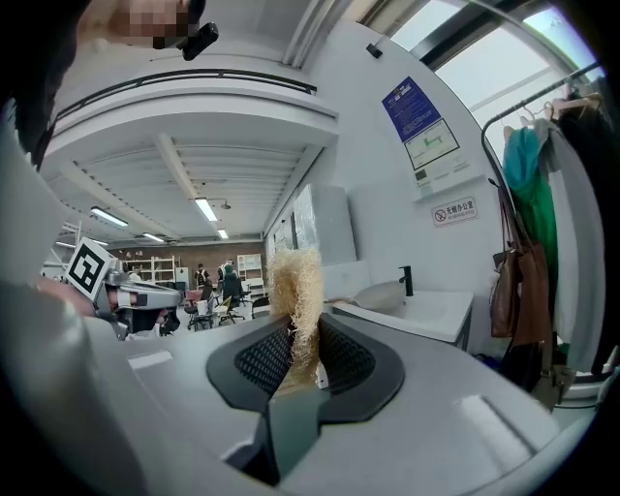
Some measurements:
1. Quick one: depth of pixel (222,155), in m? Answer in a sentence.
The depth of pixel (222,155) is 1.70 m.
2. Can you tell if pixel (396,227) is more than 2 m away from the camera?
nope
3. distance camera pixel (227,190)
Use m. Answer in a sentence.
Pixel (227,190) lies at roughly 2.63 m from the camera.
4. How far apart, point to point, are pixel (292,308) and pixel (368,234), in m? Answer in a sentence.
Pixel (368,234) lies at a distance from pixel (292,308) of about 1.16 m.
